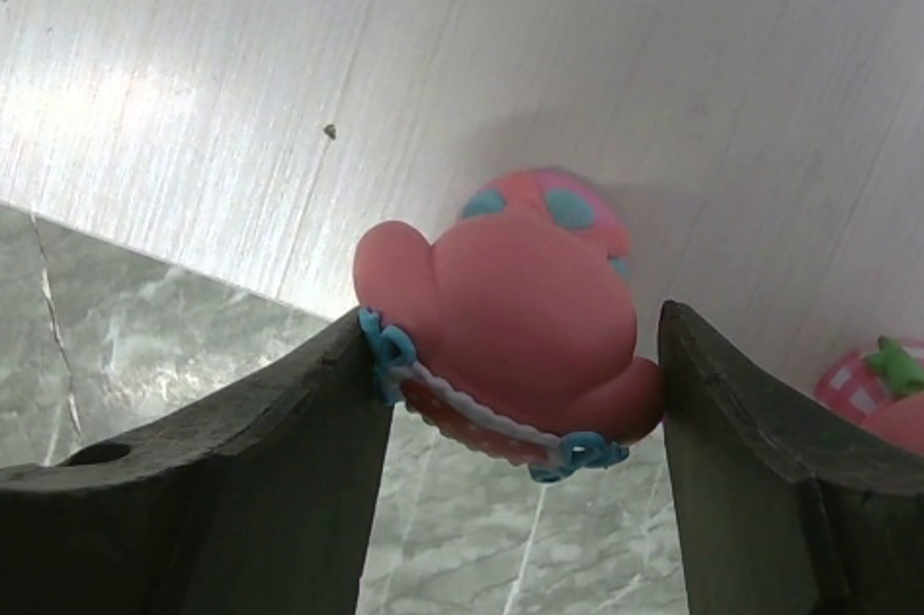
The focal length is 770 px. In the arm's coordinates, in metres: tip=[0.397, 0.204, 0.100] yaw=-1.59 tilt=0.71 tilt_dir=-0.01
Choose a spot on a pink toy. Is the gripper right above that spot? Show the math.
Pink toy: pixel (497, 325)
Going straight down, the gripper lands at: (526, 319)
Error right in the picture ~ -0.003 m
Error up in the picture ~ 0.009 m
Picture right, in the arm's axes = (cos(yaw), sin(yaw)) = (cos(-1.59), sin(-1.59)) = (-0.019, -1.000)
Picture up, in the arm's axes = (-sin(yaw), cos(yaw)) = (1.000, -0.019)
Move = error right * picture right + error up * picture up = -0.003 * (-0.019, -1.000) + 0.009 * (1.000, -0.019) = (0.009, 0.003) m
Target = tip + move = (0.397, 0.204) + (0.009, 0.003) = (0.406, 0.207) m
Distance to move = sqrt(0.009**2 + 0.003**2) = 0.009 m
Lined up (within 0.02 m)? 0.009 < 0.02, so yes
